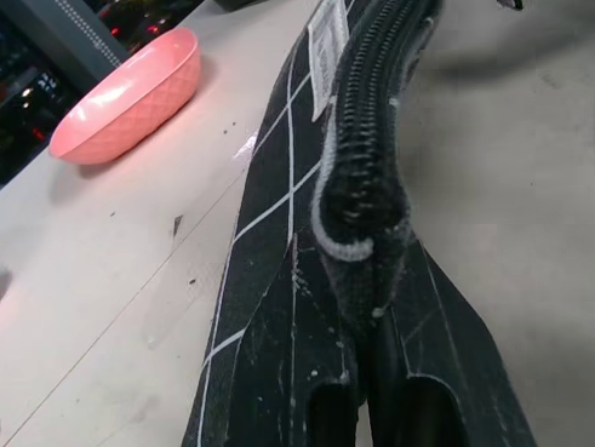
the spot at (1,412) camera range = 235 mm
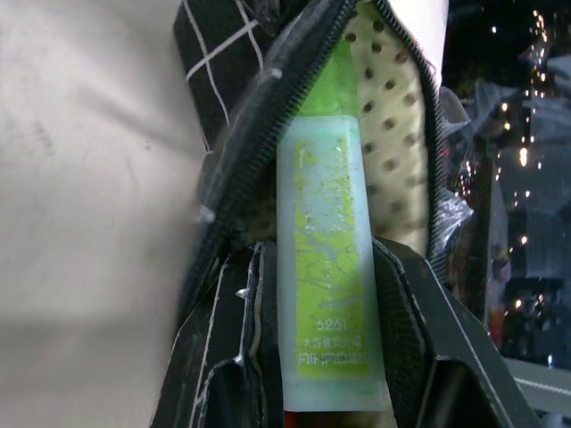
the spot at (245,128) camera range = 88 mm
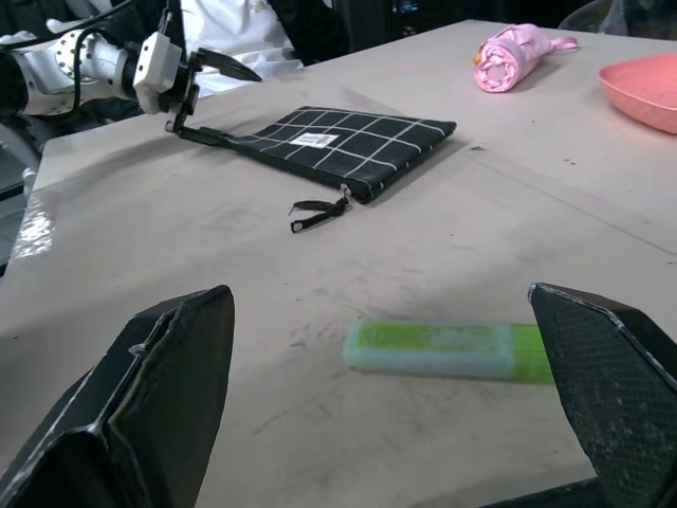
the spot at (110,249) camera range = 342 mm
